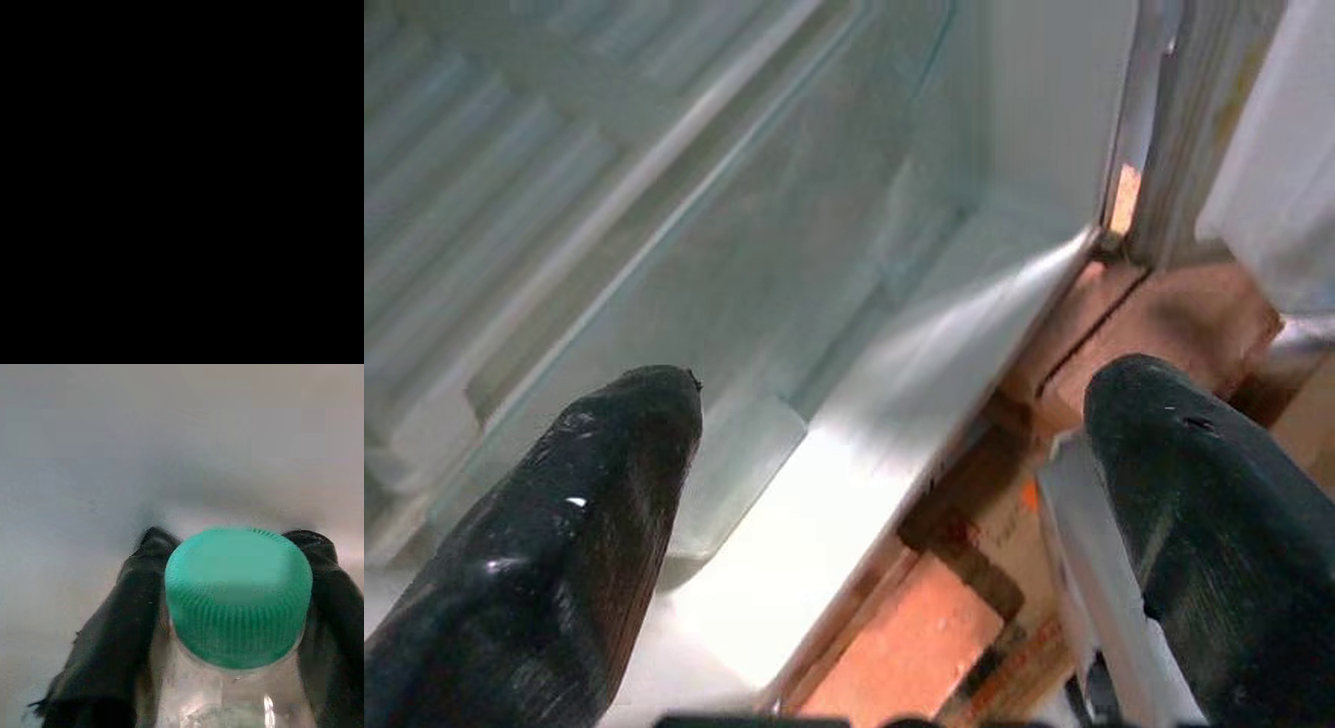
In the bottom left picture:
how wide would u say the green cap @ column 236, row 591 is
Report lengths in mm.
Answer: Approximately 31 millimeters.
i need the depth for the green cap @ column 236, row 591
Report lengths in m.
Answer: It's about 0.064 meters away.
